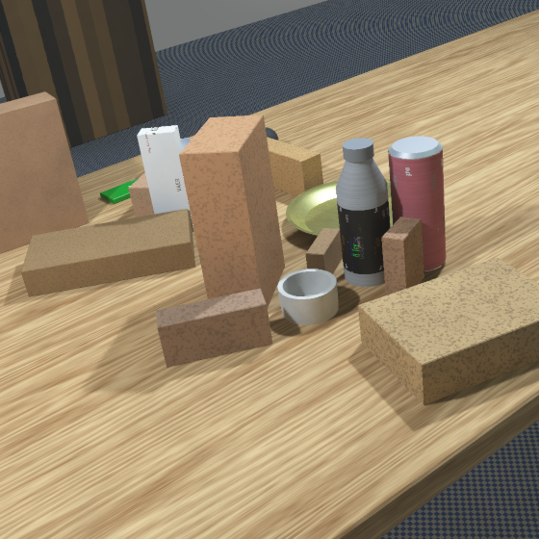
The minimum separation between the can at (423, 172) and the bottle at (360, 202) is 0.5 cm.
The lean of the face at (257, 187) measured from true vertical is 0°.
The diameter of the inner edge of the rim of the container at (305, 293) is 4.9 cm.
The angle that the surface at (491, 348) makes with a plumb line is 0°.
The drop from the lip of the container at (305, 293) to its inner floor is 2.7 cm.
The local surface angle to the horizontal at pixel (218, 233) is 90°.
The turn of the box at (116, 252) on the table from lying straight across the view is 7°.
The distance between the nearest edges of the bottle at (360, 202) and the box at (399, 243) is 0.9 cm.
